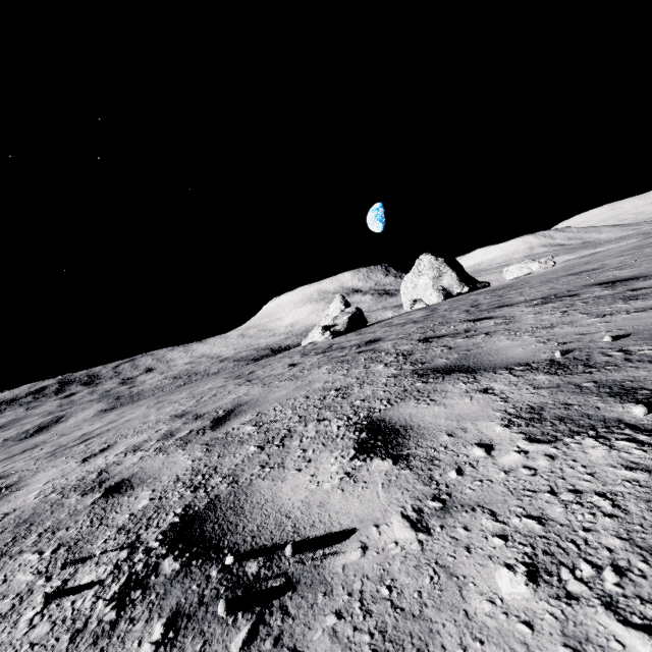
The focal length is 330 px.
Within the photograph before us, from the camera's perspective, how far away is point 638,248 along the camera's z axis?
33.5ft

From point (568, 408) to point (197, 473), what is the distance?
88.3 inches

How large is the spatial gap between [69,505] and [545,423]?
3129 mm

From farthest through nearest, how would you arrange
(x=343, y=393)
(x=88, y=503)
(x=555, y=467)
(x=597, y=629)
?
1. (x=343, y=393)
2. (x=88, y=503)
3. (x=555, y=467)
4. (x=597, y=629)

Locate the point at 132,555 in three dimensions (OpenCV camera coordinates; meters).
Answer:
(-0.87, 1.04, 1.48)

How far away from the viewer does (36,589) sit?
1.44 meters

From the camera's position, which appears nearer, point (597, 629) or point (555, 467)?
point (597, 629)

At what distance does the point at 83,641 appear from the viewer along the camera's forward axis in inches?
42.1

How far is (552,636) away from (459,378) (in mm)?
1860

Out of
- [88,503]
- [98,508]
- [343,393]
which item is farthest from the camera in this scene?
[343,393]

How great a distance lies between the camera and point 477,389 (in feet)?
6.99

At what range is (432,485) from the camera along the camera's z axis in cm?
131

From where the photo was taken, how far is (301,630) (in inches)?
34.8

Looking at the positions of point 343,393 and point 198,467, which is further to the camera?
point 343,393

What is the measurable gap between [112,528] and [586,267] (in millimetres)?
11577

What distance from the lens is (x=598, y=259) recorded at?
11.1 meters

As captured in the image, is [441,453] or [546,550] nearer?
[546,550]

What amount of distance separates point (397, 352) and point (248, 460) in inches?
110

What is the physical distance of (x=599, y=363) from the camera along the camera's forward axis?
6.32 feet

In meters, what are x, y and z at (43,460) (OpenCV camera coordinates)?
(-4.40, 2.10, 5.08)

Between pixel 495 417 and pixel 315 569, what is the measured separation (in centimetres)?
115

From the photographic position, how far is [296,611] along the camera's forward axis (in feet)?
3.09

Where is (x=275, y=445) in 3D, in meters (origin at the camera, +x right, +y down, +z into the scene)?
(-0.36, 0.85, 2.32)
